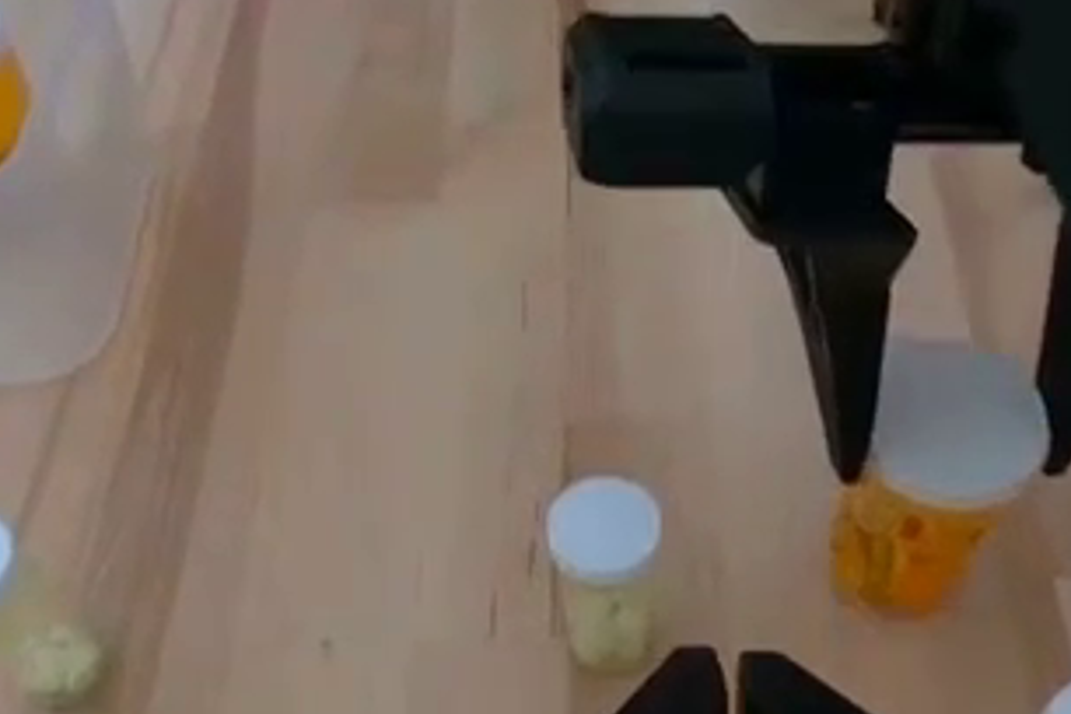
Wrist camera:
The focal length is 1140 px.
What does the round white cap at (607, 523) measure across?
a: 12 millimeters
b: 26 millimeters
b
